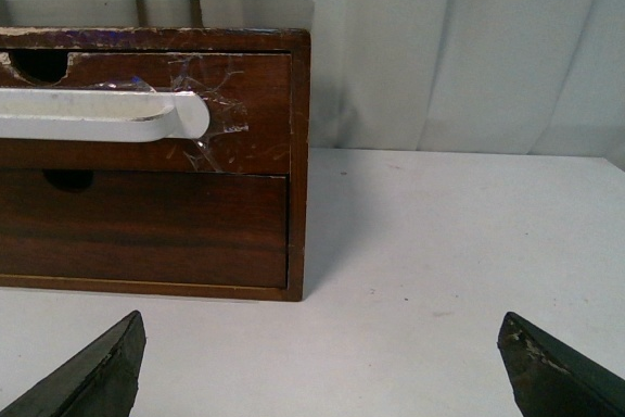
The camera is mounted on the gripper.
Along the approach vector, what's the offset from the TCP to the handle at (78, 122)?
About 17.4 centimeters along the axis.
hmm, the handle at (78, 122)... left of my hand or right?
My answer: left.
